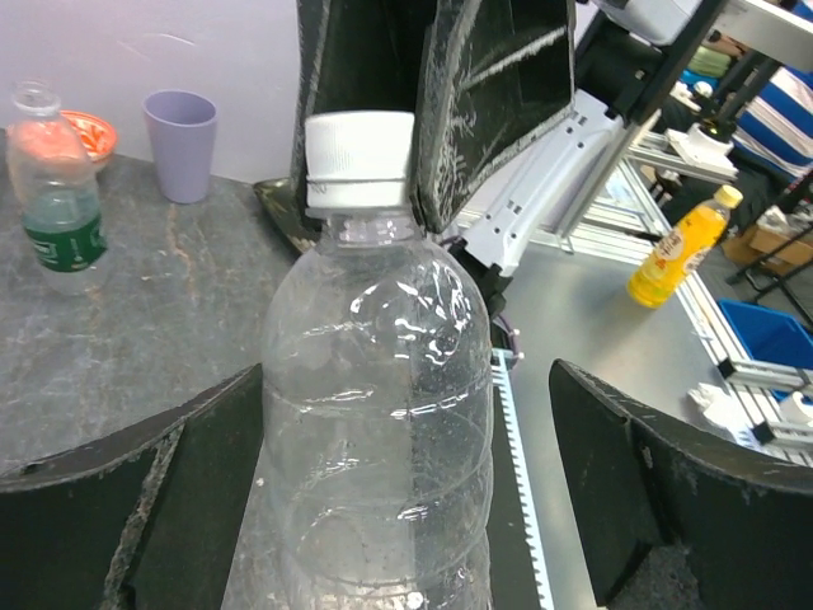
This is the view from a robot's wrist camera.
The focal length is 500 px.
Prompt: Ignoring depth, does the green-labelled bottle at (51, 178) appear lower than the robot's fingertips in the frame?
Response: no

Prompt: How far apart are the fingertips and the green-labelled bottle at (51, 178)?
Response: approx. 450 millimetres

